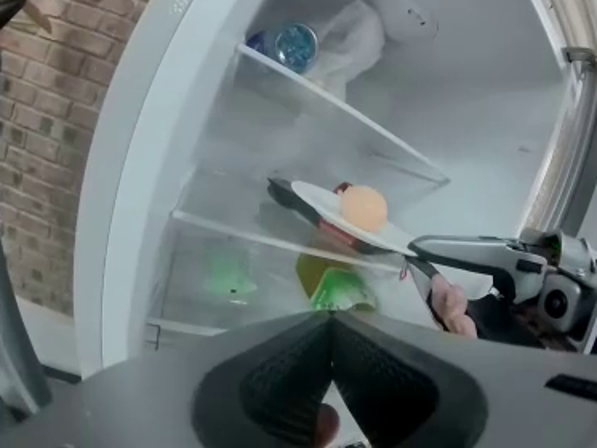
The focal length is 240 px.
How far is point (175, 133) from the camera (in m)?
0.116
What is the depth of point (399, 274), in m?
0.456
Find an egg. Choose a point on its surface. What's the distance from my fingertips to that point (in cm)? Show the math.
Where the fingertips would meet: pixel (347, 304), depth: about 11.0 cm
Egg: pixel (362, 207), depth: about 22.9 cm
Forward = object depth - fingertip depth = 22.9 - 11.0 = 11.9 cm
Right of the fingertips: about 2.2 cm
Down from the fingertips: about -4.0 cm
Straight-line distance = sqrt(forward^2 + right^2 + down^2) = sqrt(11.9^2 + 2.2^2 + (-4.0)^2) = 12.7 cm
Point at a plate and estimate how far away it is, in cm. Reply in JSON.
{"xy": [397, 244], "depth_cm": 20.0}
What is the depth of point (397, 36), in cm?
39.0
